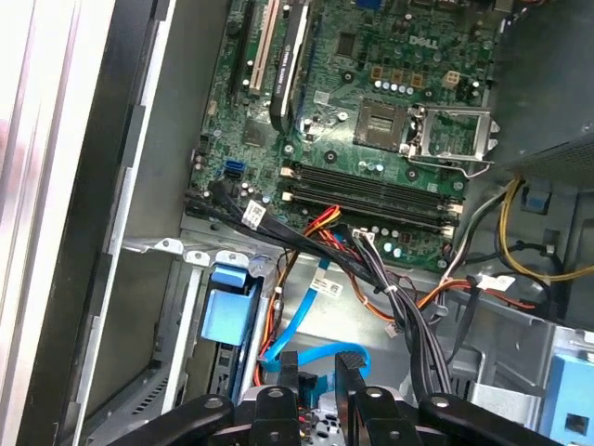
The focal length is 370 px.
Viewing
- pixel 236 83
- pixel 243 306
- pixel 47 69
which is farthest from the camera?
pixel 47 69

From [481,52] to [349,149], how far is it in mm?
151

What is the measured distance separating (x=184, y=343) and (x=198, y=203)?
0.124 metres

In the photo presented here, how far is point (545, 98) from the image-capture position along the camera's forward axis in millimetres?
252

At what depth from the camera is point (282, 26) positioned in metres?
0.333

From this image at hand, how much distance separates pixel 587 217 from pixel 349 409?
337 mm

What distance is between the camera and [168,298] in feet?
1.143

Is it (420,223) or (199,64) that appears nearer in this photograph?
(199,64)

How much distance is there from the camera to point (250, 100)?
0.336 metres

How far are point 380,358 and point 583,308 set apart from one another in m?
0.180

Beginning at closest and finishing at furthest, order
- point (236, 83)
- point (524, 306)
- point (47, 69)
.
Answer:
point (524, 306), point (236, 83), point (47, 69)

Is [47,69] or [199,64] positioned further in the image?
[47,69]

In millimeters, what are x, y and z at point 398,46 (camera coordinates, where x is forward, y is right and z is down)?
(330, 94, -162)

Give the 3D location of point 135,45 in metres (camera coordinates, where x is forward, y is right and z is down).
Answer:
(0.179, -0.078, -0.089)

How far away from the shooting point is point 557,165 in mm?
264

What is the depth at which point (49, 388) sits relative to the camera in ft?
0.581

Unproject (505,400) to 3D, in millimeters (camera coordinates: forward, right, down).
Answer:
(185, 107, 88)

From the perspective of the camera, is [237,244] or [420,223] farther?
[237,244]

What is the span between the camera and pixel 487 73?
0.335m

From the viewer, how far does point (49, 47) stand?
35.8 centimetres

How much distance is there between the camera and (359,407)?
106 millimetres

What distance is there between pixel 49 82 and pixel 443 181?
389mm

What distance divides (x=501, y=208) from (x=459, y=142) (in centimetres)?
6.9
